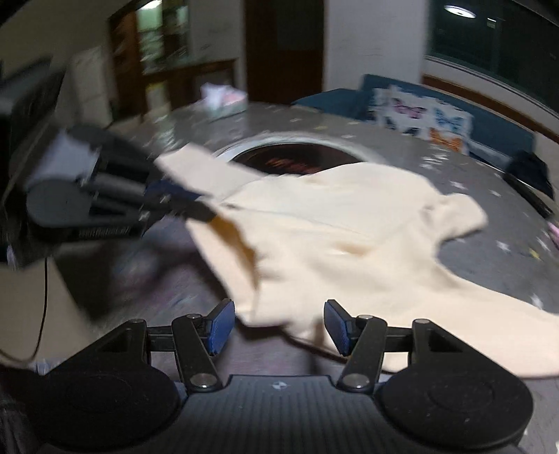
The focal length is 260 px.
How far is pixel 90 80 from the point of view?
8.525 feet

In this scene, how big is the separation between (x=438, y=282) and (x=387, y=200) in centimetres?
14.6

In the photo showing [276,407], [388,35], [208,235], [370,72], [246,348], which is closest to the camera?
[276,407]

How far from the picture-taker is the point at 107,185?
143 millimetres

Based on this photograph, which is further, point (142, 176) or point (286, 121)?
point (286, 121)

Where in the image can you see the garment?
[335,237]

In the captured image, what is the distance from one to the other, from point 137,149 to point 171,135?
1.375 ft

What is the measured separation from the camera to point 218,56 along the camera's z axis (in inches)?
86.28

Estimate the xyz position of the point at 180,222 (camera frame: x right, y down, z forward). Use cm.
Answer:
(-11.8, -2.2, 29.1)

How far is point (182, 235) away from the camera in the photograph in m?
0.274

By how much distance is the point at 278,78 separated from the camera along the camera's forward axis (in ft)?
7.206

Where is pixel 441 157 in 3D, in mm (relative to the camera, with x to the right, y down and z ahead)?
(348, -182, 460)

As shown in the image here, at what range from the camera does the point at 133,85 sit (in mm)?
3201

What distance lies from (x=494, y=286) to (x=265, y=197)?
0.287 m

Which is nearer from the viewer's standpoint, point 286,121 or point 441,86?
point 286,121

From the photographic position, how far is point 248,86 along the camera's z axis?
2.277m

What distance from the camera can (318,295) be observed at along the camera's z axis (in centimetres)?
18.2

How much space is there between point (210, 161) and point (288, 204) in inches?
7.84
